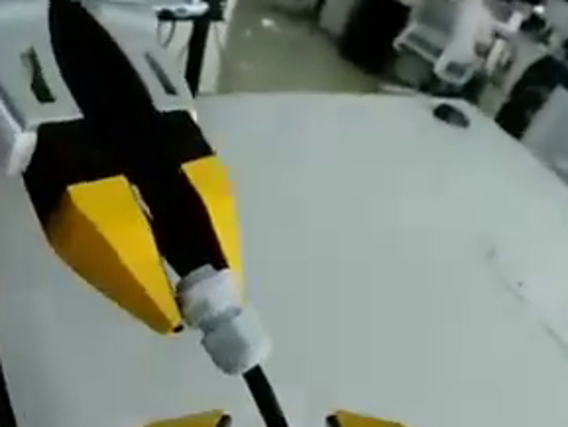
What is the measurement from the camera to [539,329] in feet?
1.513

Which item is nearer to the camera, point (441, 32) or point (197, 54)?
point (197, 54)

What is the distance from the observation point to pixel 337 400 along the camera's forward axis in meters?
0.320

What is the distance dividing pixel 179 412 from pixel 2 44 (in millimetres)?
265

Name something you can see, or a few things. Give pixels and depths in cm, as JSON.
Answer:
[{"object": "gland", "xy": [227, 321], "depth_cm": 12.1}]

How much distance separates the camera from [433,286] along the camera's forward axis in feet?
1.528

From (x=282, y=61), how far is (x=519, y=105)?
1.782 metres

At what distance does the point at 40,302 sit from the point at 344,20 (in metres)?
4.045

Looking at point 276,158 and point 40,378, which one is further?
point 276,158

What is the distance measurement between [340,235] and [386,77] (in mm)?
3214

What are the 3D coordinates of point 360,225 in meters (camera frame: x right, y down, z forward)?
(0.095, 0.015, 0.511)

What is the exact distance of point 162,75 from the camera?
6.18 inches

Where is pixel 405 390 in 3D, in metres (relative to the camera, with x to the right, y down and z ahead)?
(0.112, 0.160, 0.344)

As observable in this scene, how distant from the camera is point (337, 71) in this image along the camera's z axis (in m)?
3.279

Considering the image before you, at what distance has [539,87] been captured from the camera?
2180mm

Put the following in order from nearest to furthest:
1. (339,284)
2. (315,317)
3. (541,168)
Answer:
(315,317) < (339,284) < (541,168)

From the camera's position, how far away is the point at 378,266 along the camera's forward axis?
46.3 cm

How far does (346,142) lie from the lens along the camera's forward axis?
26.43 inches
